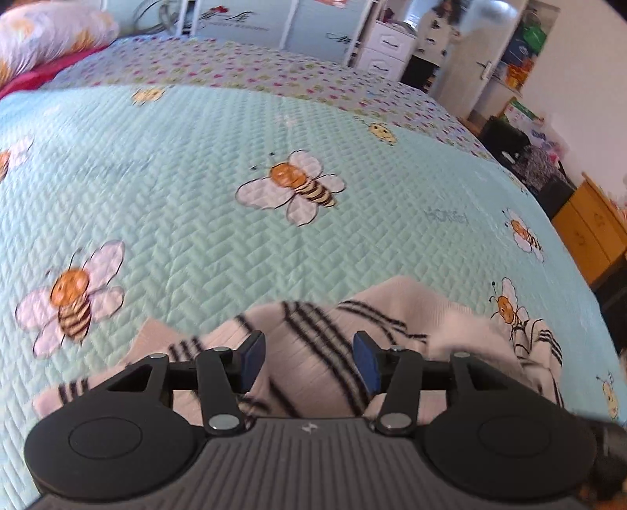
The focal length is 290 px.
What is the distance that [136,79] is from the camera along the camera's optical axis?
53.0cm

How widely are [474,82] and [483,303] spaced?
2544 mm

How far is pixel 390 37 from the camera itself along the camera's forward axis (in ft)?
5.265

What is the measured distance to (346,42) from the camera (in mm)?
1656

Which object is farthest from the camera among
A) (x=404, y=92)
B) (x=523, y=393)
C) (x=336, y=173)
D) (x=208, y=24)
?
(x=208, y=24)

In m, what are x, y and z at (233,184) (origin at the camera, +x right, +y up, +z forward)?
(-0.101, 0.103, 0.362)

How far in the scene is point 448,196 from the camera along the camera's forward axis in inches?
20.23

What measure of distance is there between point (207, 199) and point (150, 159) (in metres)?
0.129

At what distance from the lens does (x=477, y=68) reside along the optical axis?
5.960 ft

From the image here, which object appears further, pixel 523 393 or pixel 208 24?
pixel 208 24

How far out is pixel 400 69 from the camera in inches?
71.21

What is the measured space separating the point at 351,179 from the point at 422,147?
1.098ft

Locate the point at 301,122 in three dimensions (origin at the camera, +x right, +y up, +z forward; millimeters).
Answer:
(-19, 279, 533)

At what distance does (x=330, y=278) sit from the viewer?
1.009 ft

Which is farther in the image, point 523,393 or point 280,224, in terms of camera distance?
point 280,224

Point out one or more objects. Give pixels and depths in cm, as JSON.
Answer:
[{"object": "quilt", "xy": [196, 176], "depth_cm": 35.4}]

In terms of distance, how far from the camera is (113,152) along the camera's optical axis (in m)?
0.343

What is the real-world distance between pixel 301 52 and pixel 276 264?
206.5 centimetres
